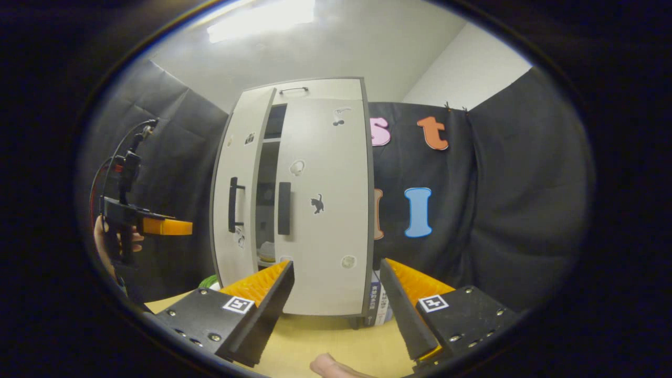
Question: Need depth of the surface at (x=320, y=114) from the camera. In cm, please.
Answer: That's 49.4 cm.

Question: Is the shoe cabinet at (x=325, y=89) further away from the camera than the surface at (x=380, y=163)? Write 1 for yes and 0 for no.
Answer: 0

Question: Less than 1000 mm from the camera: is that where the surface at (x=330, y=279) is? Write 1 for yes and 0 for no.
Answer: 1

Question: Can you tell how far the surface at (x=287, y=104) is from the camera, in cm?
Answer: Depth: 50.3 cm.

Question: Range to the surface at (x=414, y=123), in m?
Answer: Maybe 0.923 m.

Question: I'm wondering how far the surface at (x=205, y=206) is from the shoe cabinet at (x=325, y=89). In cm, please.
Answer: 97.3 cm

